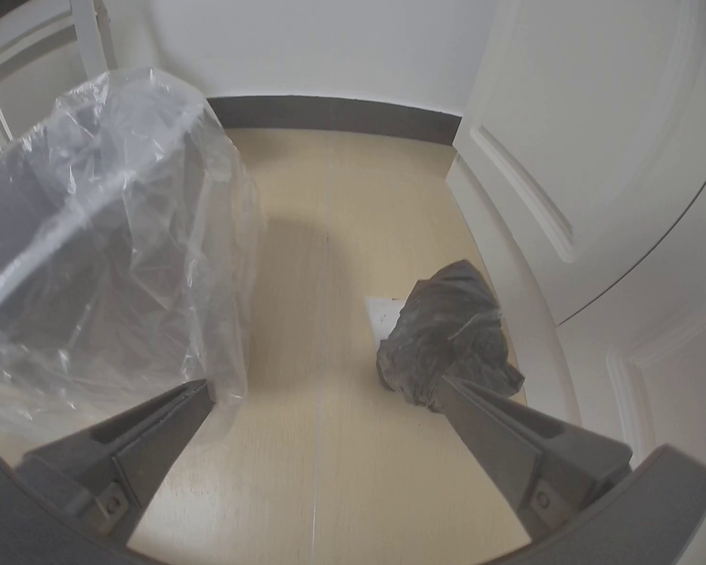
Prompt: Depth reading at the spot at 346,423?
(A) 238mm
(B) 363mm
Response: A

Prompt: Depth reading at the spot at 494,73?
(A) 156mm
(B) 87mm
(C) 48mm
(D) 280mm
Response: D

Prompt: Depth reading at the spot at 509,221?
(A) 175mm
(B) 306mm
Response: B

Prompt: Depth reading at the spot at 211,55?
(A) 835mm
(B) 387mm
(C) 568mm
(D) 263mm
Response: B

Prompt: Depth reading at the spot at 243,65?
(A) 425mm
(B) 218mm
Response: A

Prompt: Depth reading at the spot at 312,79?
(A) 479mm
(B) 297mm
Response: A

